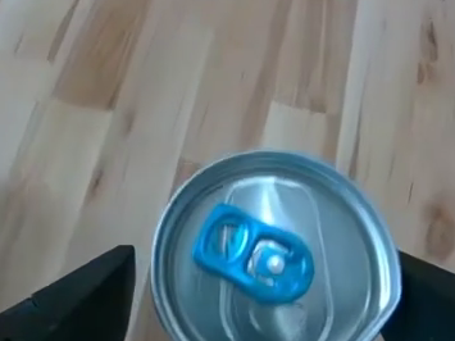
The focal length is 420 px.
### distance gripper fingertips→the canned beverage at (277, 277)? No need to be exact. Tell me briefly.
The distance separating the canned beverage at (277, 277) from the fingertips is 2cm.

